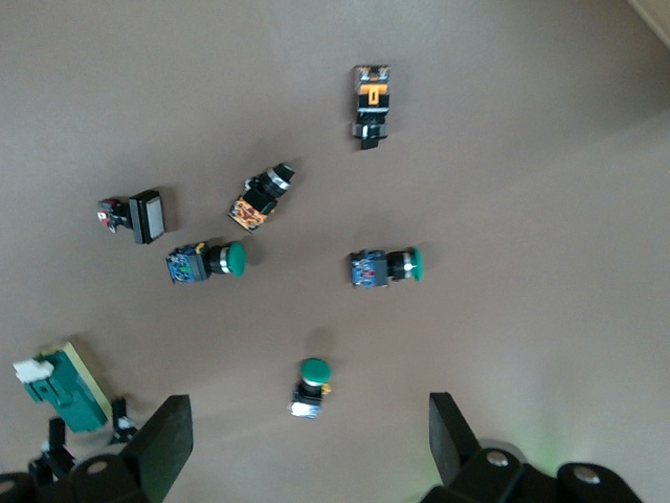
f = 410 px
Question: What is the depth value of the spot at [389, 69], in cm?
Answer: 39.0 cm

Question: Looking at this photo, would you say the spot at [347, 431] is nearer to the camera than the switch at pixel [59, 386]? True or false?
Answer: false

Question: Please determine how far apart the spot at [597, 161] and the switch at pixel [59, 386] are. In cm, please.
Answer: 66.6 cm

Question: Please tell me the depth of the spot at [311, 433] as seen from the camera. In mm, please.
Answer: 585 mm

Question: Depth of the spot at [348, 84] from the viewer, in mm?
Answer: 394 mm

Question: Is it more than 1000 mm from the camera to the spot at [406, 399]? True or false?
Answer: false

